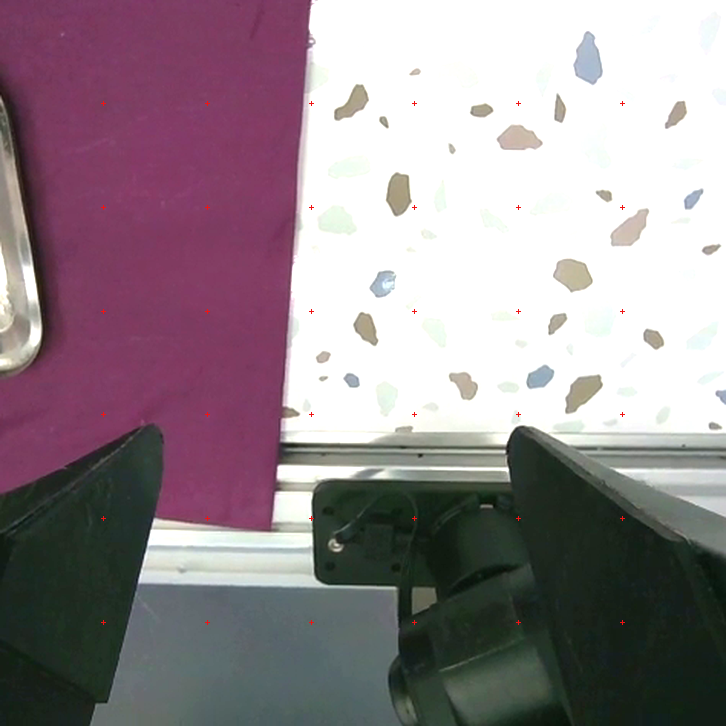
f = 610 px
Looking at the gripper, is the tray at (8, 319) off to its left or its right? left
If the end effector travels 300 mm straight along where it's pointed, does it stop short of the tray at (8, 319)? no
